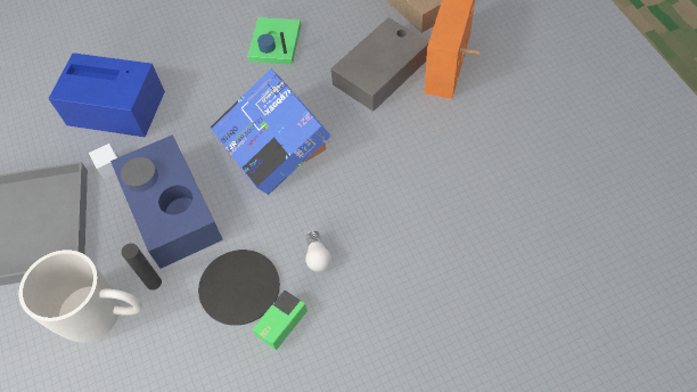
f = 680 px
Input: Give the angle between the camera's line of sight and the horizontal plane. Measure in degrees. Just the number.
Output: 58
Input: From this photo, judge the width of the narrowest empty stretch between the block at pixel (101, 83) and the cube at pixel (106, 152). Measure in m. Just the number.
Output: 0.04
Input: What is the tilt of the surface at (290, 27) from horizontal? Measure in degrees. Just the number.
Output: 1
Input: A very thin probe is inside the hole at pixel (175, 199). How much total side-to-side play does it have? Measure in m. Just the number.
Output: 0.04
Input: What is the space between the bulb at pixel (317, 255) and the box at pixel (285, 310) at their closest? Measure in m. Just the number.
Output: 0.04
